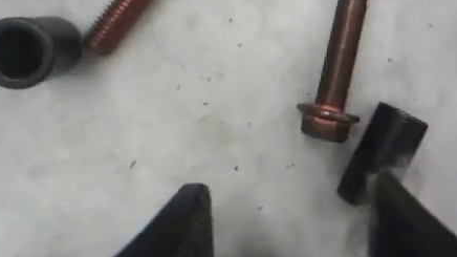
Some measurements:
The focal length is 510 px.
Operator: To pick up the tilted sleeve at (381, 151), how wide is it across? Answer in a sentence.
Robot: I'd put it at 1.8 centimetres.
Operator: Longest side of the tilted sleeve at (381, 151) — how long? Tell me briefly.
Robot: About 3.5 centimetres.
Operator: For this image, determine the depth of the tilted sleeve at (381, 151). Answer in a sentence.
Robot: It's 17.5 centimetres away.
